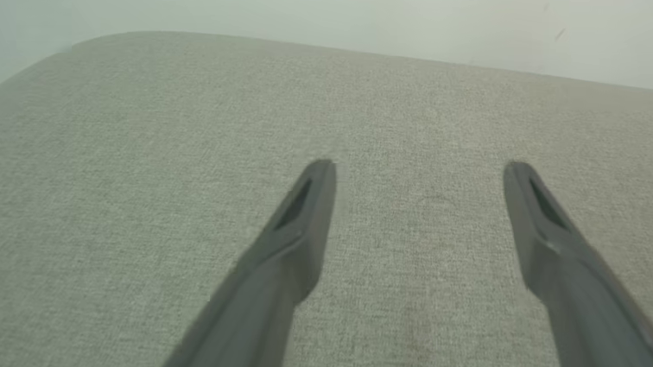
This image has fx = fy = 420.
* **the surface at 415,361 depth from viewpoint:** 0.180 m
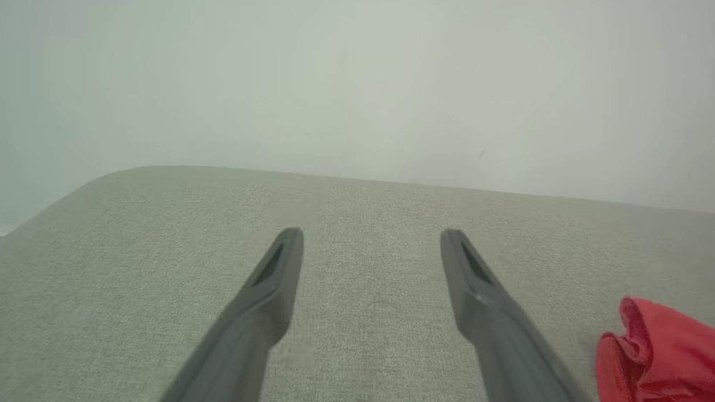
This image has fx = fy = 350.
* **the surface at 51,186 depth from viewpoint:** 0.665 m
